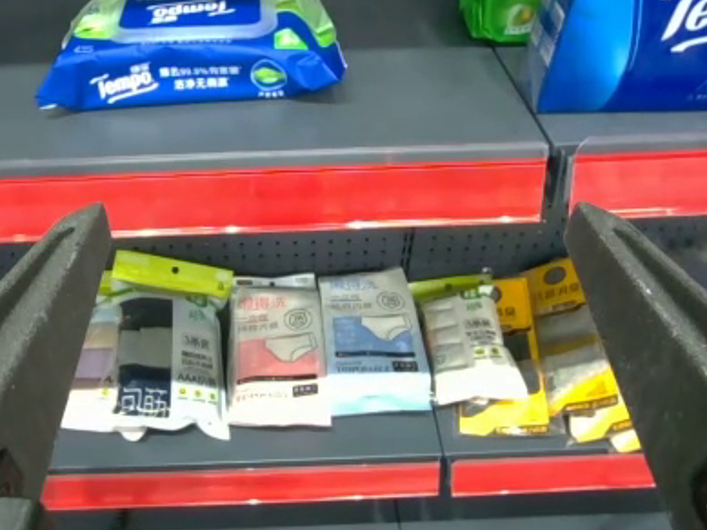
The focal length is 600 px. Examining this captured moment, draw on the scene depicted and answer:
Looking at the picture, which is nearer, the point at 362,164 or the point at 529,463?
the point at 362,164

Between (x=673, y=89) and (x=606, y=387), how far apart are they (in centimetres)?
41.6

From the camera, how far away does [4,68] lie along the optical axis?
0.431 meters

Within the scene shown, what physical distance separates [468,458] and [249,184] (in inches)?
18.62

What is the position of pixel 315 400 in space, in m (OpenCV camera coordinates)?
(-0.046, 0.154, 0.691)

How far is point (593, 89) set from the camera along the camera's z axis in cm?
39.0

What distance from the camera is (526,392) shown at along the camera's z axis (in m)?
0.712

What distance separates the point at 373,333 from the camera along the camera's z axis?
2.452ft

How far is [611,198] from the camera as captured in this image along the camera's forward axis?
38.6 centimetres

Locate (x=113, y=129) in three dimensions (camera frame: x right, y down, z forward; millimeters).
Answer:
(-154, -87, 367)

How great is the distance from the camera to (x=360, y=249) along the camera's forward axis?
2.633ft

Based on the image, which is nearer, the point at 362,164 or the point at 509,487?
the point at 362,164

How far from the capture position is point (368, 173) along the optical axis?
354 mm

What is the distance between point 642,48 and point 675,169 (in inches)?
3.02

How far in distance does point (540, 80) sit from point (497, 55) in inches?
3.52

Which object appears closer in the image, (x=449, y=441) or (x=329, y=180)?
(x=329, y=180)

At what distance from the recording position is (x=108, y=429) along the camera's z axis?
664 mm

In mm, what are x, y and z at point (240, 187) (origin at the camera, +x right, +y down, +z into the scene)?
(-67, -46, 347)

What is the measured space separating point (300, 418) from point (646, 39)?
0.502 metres

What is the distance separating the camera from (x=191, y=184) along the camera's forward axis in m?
0.343

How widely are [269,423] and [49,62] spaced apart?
444mm
